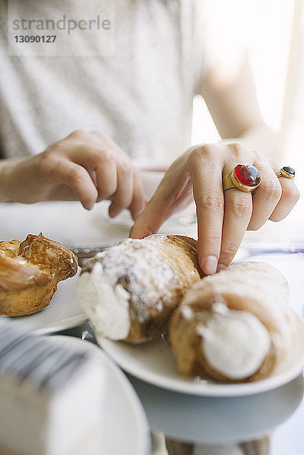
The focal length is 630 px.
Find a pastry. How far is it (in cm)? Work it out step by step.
Location: (233, 324)
Edge pixels: (178, 369), (286, 283)
Span in the image = √((286 − 178)² + (369 − 283)²) = 138 px
Physical span ≈ 8.0 cm
Distance from the camera = focal length × physical span / span in the image = 630 × 8.0 / 138 = 36.5 cm
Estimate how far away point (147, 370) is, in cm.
37.7
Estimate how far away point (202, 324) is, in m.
0.362
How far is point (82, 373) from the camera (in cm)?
32.2
